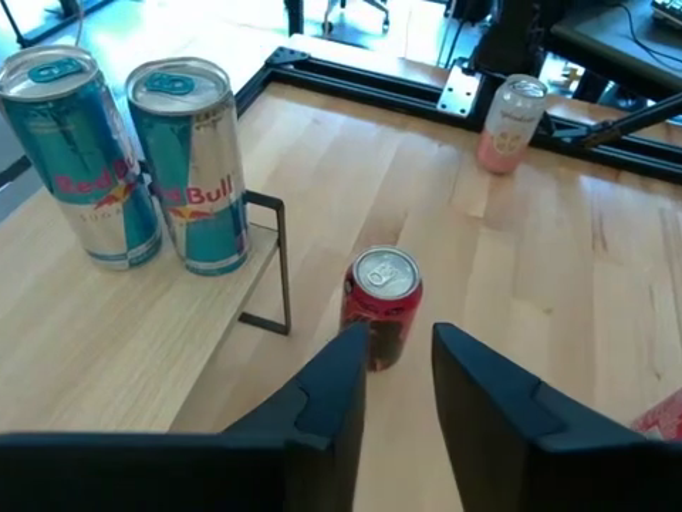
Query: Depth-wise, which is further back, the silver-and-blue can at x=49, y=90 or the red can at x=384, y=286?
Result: The red can.
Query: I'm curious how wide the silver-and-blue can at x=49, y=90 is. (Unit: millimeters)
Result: 50 mm.
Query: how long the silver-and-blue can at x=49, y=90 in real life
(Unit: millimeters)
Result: 138 mm.
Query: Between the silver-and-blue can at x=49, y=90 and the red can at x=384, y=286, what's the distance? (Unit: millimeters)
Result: 245 mm.
